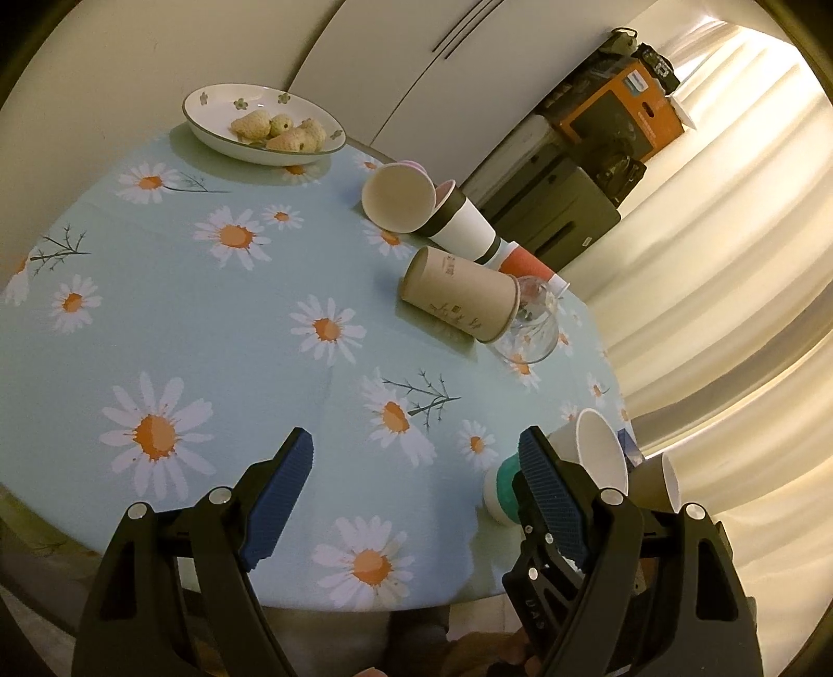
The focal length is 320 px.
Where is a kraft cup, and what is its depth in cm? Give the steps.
Pixel: (478, 299)
Endpoints: (445, 321), (476, 264)
Size in pixels = √((476 − 445)² + (321 − 264)²) = 65 px
Physical size ≈ 5.5 cm
Distance from the camera = focal length × physical size / size in pixels = 320 × 5.5 / 65 = 27.1 cm
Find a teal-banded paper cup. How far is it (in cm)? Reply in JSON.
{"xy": [499, 497], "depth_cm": 20.5}
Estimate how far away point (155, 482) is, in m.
0.106
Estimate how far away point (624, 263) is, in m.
1.057
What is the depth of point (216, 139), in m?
0.200
